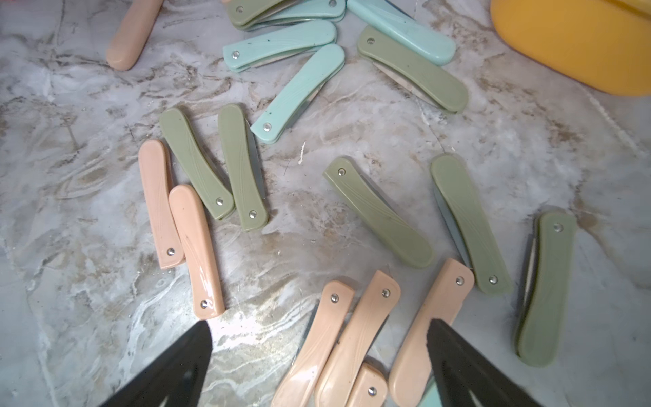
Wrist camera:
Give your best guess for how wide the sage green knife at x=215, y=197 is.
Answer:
Close to 0.020 m.
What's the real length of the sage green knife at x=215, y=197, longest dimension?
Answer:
0.098 m end to end.
